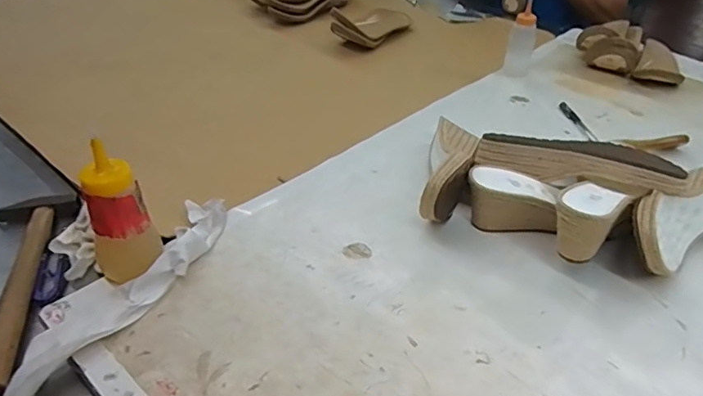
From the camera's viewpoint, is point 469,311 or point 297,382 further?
point 469,311

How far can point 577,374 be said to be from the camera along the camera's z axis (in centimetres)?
46.9

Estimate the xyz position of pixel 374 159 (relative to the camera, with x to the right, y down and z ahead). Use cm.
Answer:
(3.4, -5.6, 75.6)

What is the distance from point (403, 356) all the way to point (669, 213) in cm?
34.2

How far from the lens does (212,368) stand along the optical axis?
461 mm

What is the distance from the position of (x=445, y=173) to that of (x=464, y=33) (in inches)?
30.47

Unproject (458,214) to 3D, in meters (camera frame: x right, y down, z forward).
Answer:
(0.133, 0.021, 0.646)

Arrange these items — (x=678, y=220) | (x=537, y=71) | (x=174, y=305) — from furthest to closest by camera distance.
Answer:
1. (x=537, y=71)
2. (x=678, y=220)
3. (x=174, y=305)

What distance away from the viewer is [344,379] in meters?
0.456

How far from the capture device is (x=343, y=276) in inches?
22.06

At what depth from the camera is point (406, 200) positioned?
26.54 inches

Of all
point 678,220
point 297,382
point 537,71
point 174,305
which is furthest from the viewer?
point 537,71

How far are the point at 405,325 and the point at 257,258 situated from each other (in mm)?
186

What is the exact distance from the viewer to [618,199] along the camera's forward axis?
53.6 cm

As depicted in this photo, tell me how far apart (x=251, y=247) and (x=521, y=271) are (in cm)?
30.6

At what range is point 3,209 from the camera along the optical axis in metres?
0.643

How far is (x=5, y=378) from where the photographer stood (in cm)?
45.6

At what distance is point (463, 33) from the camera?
1225 mm

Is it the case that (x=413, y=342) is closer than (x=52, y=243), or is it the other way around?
(x=413, y=342)

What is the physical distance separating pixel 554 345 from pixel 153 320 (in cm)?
38.9

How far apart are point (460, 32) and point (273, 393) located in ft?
3.330

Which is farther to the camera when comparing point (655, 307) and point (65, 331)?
point (655, 307)

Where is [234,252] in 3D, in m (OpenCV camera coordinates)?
(-0.134, 0.062, 0.594)
